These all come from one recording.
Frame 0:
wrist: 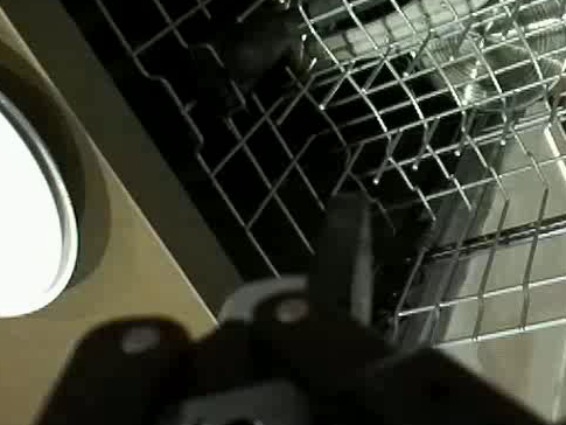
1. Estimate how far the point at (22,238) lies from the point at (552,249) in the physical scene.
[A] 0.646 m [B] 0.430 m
[B]
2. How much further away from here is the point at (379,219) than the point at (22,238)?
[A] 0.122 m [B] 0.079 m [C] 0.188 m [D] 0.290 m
[D]
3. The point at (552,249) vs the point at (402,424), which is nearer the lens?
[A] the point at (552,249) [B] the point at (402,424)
[B]
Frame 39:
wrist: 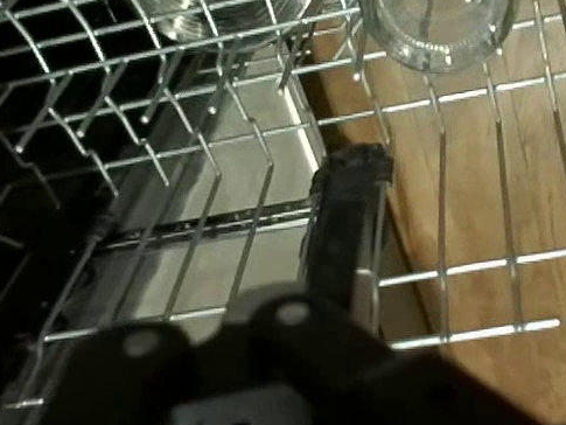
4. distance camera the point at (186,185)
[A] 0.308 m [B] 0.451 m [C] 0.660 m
[C]
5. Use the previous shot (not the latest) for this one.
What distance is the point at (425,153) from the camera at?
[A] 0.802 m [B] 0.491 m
[A]
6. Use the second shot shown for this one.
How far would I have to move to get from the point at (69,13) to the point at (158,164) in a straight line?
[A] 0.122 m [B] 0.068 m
[A]
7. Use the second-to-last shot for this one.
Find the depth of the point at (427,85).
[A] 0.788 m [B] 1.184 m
[A]
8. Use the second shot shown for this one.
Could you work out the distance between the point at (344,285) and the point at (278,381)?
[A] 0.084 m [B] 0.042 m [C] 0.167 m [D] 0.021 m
[D]
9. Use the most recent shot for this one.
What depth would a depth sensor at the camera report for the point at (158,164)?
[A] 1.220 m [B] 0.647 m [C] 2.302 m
[B]
